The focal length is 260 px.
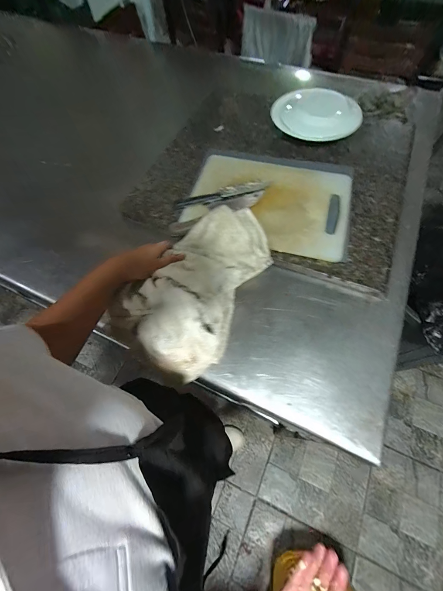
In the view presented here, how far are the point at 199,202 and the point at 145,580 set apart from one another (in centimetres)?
57.1

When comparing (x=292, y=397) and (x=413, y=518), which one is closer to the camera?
(x=292, y=397)

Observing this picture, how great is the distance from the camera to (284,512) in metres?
1.086

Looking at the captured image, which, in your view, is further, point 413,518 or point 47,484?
point 413,518

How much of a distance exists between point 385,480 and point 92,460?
4.641 feet

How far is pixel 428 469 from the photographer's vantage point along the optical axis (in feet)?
3.753

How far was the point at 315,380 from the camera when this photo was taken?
441 millimetres

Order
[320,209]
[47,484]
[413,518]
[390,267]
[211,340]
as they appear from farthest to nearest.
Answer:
[413,518], [320,209], [390,267], [211,340], [47,484]

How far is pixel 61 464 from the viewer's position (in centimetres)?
16.5

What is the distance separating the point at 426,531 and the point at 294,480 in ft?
1.768

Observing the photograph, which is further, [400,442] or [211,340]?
[400,442]

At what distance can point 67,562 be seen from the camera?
0.145 m

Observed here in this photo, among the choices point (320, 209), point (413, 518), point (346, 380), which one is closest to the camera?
point (346, 380)

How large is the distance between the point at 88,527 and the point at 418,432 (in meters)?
1.529

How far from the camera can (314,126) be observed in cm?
66.8

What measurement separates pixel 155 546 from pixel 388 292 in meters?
0.507

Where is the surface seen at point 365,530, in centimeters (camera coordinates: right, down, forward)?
(58.5, 95.8, 105.5)

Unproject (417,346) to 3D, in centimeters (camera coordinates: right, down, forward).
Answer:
(65.1, 16.9, 85.9)

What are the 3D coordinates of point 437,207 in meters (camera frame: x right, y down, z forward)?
(0.905, -0.368, 1.085)

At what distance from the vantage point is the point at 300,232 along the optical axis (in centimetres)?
54.2

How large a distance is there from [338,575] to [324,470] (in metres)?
0.986

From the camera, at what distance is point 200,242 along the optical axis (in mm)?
513

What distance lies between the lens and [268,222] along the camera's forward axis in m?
0.547
